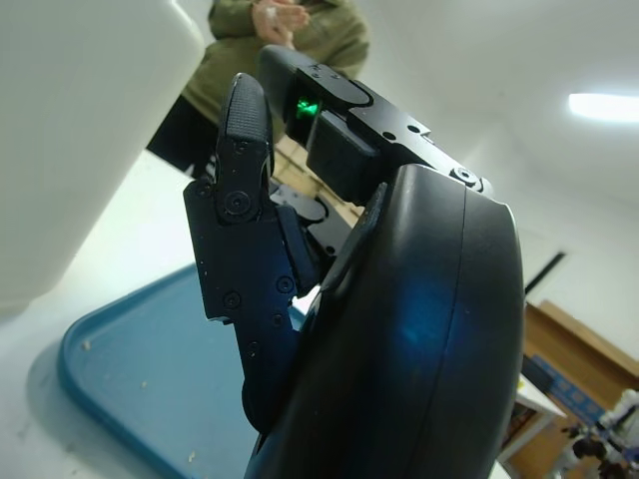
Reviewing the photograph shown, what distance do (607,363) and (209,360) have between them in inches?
133.91

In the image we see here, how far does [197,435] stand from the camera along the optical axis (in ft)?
0.56

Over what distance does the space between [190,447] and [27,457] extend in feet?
0.24

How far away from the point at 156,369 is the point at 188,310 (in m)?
0.07

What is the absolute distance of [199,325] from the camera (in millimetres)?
250

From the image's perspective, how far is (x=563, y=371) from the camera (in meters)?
2.51

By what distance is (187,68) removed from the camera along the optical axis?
13.9 cm

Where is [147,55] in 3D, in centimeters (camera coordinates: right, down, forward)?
(-6.6, -7.3, 12.0)

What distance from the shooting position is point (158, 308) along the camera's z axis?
0.23 metres

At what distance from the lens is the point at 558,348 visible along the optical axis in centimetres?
260.5

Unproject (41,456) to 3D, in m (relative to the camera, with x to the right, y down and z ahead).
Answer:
(-0.109, 0.089, 0.117)

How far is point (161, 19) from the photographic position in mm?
115

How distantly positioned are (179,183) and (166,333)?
0.35 meters

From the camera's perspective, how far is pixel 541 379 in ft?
8.13

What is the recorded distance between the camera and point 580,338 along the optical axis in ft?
8.35

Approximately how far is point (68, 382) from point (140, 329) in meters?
0.06

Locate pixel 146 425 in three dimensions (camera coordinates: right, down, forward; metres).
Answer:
(-0.087, 0.100, 0.157)
